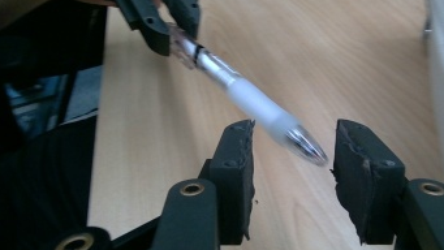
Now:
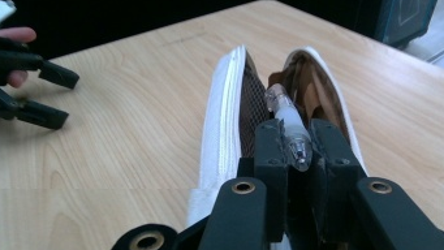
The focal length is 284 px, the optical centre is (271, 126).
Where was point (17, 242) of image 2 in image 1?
[204, 98]
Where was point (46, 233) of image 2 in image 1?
[225, 96]
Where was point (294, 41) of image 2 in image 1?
out of view
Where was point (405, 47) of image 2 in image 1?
out of view
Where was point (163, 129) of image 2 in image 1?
[322, 29]
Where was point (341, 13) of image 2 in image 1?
out of view
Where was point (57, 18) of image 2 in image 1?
out of view
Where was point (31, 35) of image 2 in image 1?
out of view
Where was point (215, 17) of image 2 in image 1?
out of view
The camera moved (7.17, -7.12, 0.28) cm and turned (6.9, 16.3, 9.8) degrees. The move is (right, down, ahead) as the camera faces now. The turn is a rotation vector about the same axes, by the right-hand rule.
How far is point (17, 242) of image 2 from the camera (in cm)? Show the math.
Same point in image 1: (204, 98)
Lens distortion: small
Without the rotation = (204, 98) rotated by (-6.9, -16.3, -9.8) degrees = (109, 152)
Disparity in x = 109 − 17 = 92 px
Pixels from centre = 109 − 271 = -162 px
Depth = (focal length × move right − pixels from centre × move ahead) ÷ disparity = (284 × 7.17 − (-162) × 0.28) ÷ 92 = (2036.28 − (-45.36)) ÷ 92 = 2081.64 ÷ 92 = 22.6 cm
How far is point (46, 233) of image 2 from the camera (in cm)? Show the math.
Same point in image 1: (225, 96)
Lens distortion: small
Without the rotation = (225, 96) rotated by (-6.9, -16.3, -9.8) degrees = (134, 146)
Disparity in x = 134 − 46 = 88 px
Pixels from centre = 134 − 271 = -137 px
Depth = (focal length × move right − pixels from centre × move ahead) ÷ disparity = (284 × 7.17 − (-137) × 0.28) ÷ 88 = (2036.28 − (-38.36)) ÷ 88 = 2074.64 ÷ 88 = 23.6 cm
